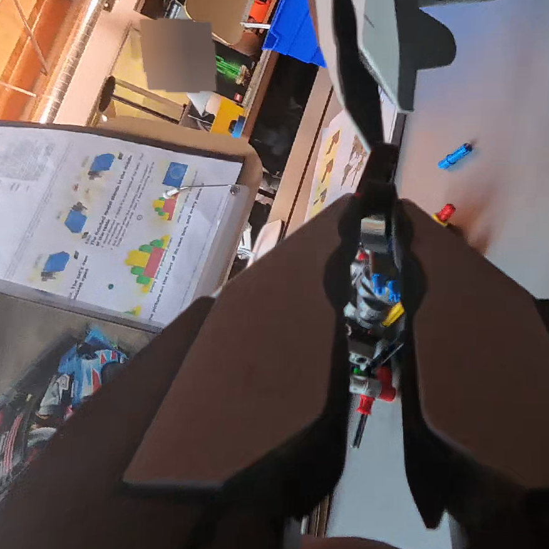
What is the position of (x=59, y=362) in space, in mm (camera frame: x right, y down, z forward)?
(-173, 73, 478)

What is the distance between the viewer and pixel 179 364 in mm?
87

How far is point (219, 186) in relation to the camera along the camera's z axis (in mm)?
623

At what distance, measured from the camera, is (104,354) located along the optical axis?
19.04 inches

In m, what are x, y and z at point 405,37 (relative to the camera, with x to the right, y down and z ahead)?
(0.042, -0.076, 0.152)

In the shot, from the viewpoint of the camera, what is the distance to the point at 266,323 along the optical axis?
3.62 inches

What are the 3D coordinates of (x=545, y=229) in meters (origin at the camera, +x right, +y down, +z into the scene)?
(0.099, -0.016, 0.168)

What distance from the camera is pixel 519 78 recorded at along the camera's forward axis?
0.215m

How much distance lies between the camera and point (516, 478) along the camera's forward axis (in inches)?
2.40

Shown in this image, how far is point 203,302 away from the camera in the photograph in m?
0.099

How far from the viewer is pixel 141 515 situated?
6.7 centimetres

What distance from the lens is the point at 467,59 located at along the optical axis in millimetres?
276
